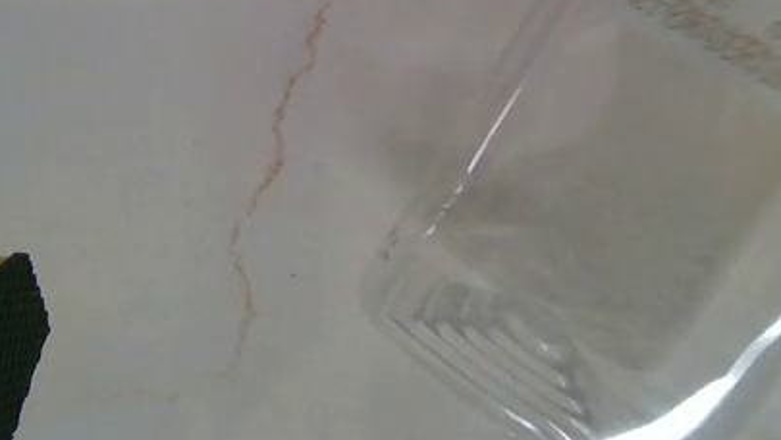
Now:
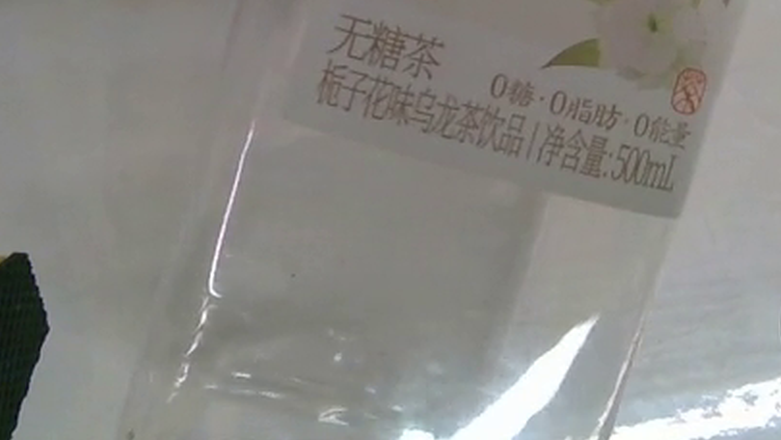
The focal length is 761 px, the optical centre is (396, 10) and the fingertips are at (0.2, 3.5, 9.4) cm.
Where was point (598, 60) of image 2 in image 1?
out of view
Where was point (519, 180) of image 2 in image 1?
[775, 111]
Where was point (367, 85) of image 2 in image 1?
[670, 0]
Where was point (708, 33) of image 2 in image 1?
out of view
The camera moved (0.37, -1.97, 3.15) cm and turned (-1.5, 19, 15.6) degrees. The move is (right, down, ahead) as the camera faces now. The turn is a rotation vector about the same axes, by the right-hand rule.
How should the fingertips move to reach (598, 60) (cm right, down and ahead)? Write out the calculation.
Match in image 1: out of view, so can't triangulate
Estimated depth ≈ 9.5 cm
Right of the camera = (x − centre x) × depth / focal length = (598 − 396) × 9.5 / 761 = 2.5 cm
Down from the camera = (y − centre y) × depth / focal length = (60 − 10) × 9.5 / 761 = 0.6 cm
Offset = (right, down, depth) − fingertips = (2.5, 0.6, 9.5) − (0.2, 3.5, 9.4) = (2.3, -2.9, 0.1) cm
Between the fingers? no
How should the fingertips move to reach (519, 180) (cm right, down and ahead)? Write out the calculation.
Match in image 1: (775, 111)
Lens distortion: small
With the camera's turn undone = (775, 111) rotated by (1.5, -19, -15.6) degrees = (507, 19)
Parallax in y = 19 − 180 = -161 px
Pixels from centre = 19 − 10 = 9 px
Depth = (focal length × move down − pixels from centre × move ahead) / parallax = (761 × (-1.97) − 9 × 3.15) / (-161) = (-1499.17 − 28.35) / (-161) = -1527.52 / (-161) = 9.5 cm
Right of the camera = (x − centre x) × depth / focal length = (519 − 396) × 9.5 / 761 = 1.5 cm
Down from the camera = (y − centre y) × depth / focal length = (180 − 10) × 9.5 / 761 = 2.1 cm
Offset = (right, down, depth) − fingertips = (1.5, 2.1, 9.5) − (0.2, 3.5, 9.4) = (1.3, -1.4, 0.1) cm
Between the fingers? maybe
